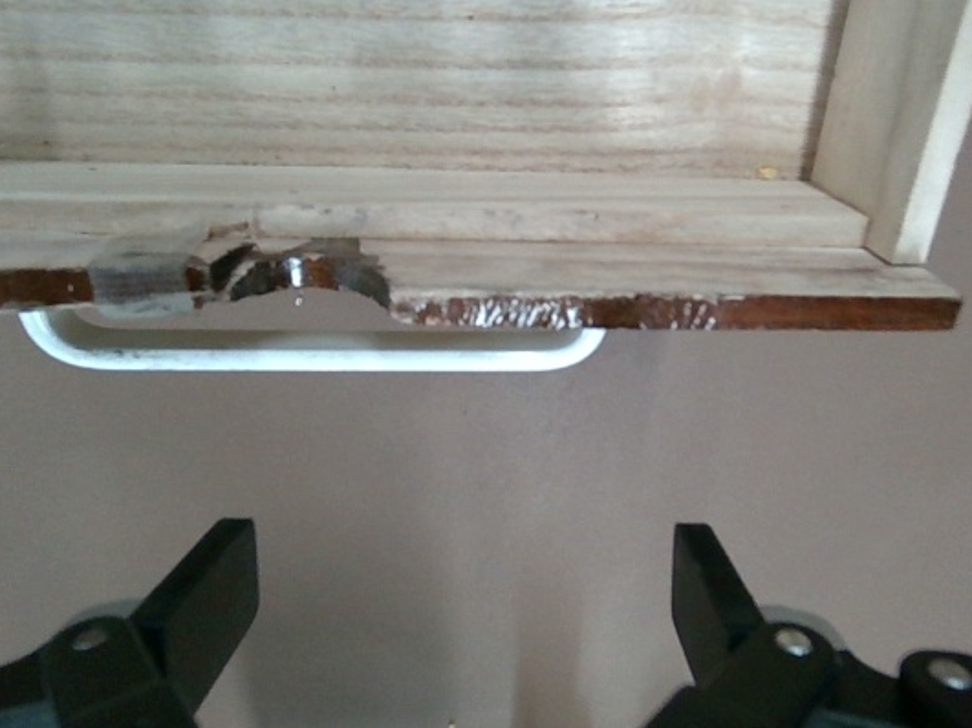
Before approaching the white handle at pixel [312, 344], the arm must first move 0.048 meters left and 0.044 meters up.
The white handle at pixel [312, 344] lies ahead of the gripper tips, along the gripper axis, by 0.052 meters.
